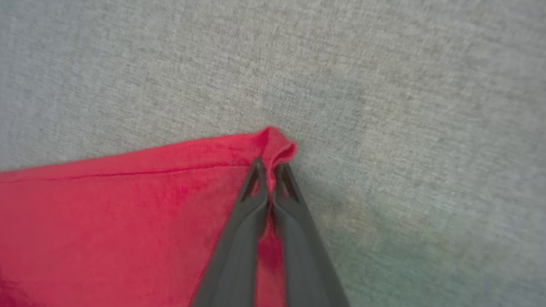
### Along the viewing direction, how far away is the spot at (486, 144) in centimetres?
8.5 centimeters

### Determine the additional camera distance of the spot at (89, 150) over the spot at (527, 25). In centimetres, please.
3.5 centimeters

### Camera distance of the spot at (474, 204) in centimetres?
8.9 centimeters

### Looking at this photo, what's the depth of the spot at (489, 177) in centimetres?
8.7 centimeters

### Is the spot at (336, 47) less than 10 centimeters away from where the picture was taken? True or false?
True

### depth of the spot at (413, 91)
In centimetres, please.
8.5 centimeters

